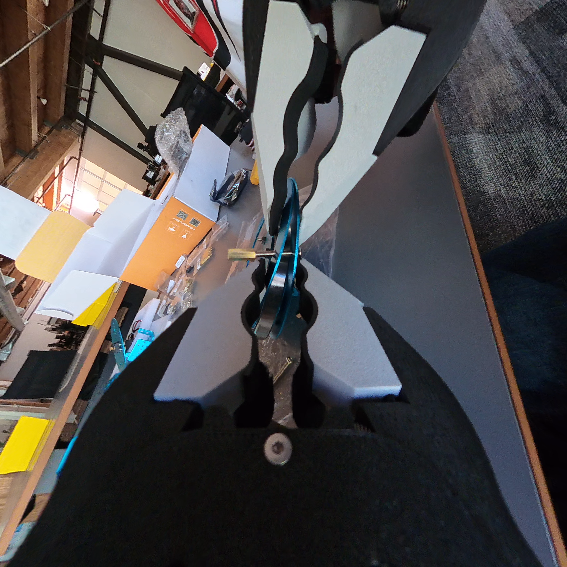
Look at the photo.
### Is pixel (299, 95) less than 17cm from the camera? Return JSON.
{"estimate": true}

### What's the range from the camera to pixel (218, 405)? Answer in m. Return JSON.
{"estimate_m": 0.063}

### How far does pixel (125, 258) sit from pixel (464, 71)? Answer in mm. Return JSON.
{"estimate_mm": 1703}

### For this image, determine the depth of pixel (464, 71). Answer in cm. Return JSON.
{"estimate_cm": 115.5}

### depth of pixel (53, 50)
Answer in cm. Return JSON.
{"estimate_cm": 444.9}

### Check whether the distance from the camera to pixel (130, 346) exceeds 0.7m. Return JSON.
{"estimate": false}

